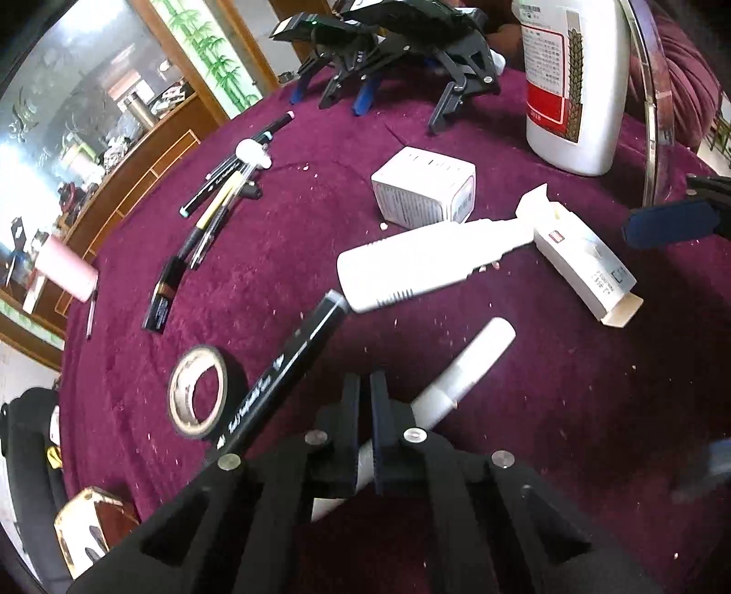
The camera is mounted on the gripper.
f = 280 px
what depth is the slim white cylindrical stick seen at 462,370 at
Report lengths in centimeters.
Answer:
11.1
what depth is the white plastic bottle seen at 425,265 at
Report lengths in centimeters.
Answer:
12.4
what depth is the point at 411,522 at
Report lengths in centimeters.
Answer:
9.3
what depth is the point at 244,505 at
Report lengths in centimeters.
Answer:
5.6
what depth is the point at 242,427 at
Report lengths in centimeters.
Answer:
12.3
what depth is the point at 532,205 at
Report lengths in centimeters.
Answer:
12.7
